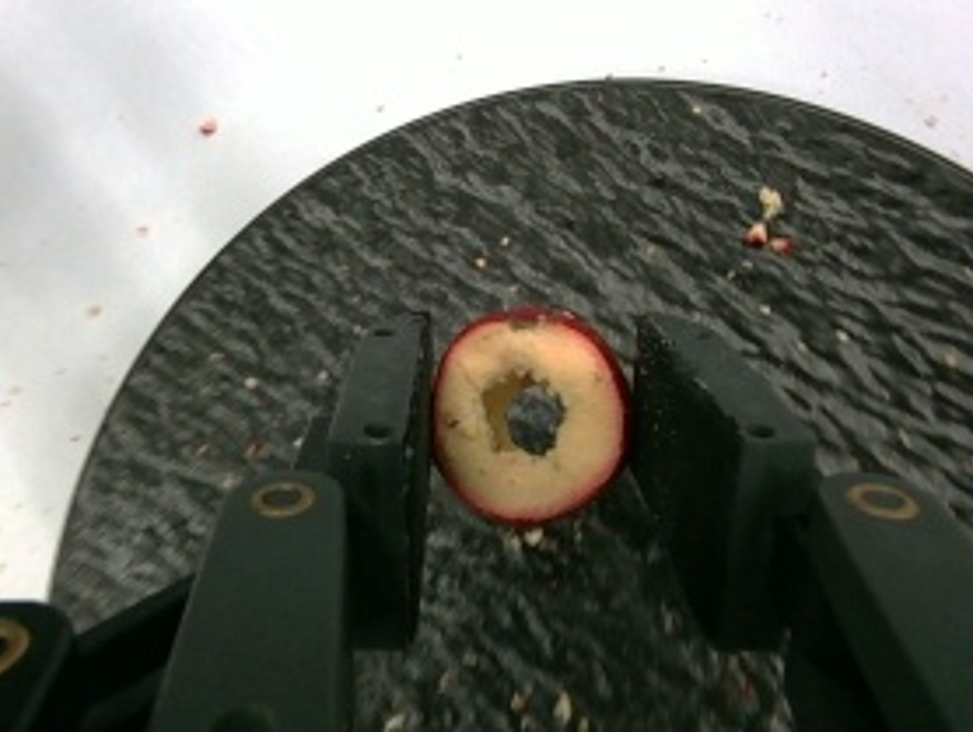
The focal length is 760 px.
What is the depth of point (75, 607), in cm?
14.9
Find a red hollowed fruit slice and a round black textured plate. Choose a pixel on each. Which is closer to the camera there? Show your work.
Red hollowed fruit slice: at (533, 390), depth ~ 8.4 cm
Round black textured plate: at (967, 358), depth ~ 13.1 cm
Compare the depths: 8.4 < 13.1
Closer to the camera: red hollowed fruit slice
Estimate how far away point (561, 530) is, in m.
0.14
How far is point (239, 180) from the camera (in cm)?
19.6
